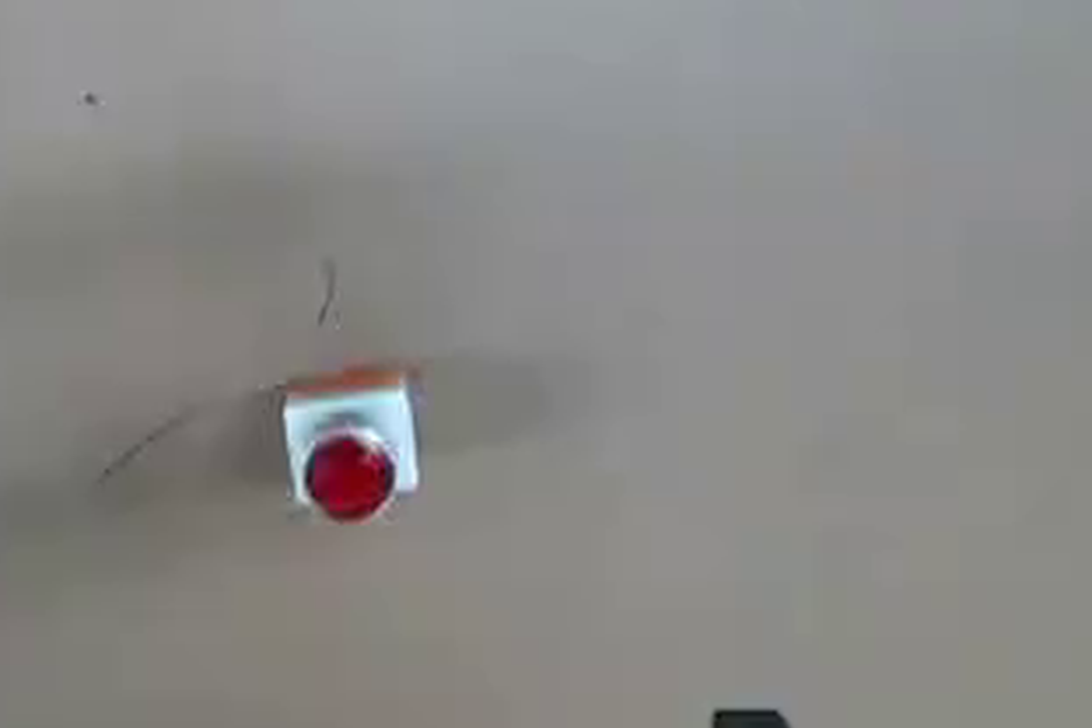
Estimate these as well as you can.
<question>Would you say the red button switch seen at x=348, y=449 is wider than 0.06 m? Answer in JSON.</question>
<answer>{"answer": false}</answer>
<question>Estimate depth: the red button switch seen at x=348, y=449. [m] Answer in JSON.</question>
<answer>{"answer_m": 0.374}</answer>
